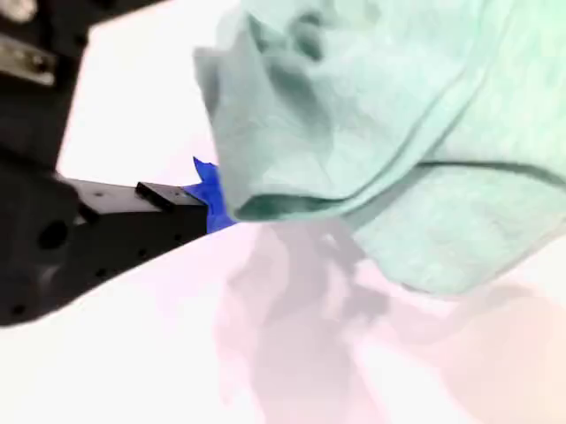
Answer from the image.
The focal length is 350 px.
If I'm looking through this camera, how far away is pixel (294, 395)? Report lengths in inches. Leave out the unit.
5.0
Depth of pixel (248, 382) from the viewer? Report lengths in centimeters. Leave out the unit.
13.8
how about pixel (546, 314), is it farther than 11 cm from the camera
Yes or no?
No
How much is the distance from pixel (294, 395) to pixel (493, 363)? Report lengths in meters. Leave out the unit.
0.068
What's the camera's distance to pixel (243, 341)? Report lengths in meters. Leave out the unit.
0.138
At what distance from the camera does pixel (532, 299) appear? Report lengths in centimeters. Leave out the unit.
8.6
